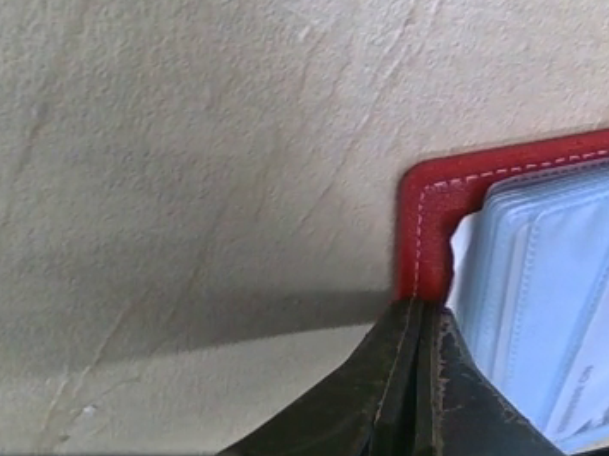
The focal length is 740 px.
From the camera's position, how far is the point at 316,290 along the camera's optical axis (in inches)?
5.58

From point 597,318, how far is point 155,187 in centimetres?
9.7

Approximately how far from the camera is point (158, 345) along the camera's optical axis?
141 mm

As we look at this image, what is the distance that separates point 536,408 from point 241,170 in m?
0.096

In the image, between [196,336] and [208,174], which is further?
[196,336]

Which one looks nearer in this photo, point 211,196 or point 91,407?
point 211,196

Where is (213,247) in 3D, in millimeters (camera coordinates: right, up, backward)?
(-14, -3, -129)

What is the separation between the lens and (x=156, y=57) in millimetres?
104

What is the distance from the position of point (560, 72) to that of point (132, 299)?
0.269 ft

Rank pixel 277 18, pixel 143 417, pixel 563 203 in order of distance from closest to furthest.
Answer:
pixel 277 18 < pixel 563 203 < pixel 143 417

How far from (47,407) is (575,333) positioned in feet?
0.343

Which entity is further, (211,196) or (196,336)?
(196,336)

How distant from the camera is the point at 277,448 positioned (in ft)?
0.263

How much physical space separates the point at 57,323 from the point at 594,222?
9.6 centimetres

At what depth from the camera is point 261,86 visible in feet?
0.363

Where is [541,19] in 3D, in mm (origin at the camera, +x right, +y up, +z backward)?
(38, 34, -113)

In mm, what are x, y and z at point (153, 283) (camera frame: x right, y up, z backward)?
(-24, -9, -131)

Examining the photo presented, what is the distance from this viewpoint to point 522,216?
129mm

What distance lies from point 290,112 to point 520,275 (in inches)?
2.25

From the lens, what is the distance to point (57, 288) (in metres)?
0.127

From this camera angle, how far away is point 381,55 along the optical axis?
11.2 cm

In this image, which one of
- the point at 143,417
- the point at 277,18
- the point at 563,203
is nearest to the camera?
the point at 277,18

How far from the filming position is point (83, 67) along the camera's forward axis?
0.103 m
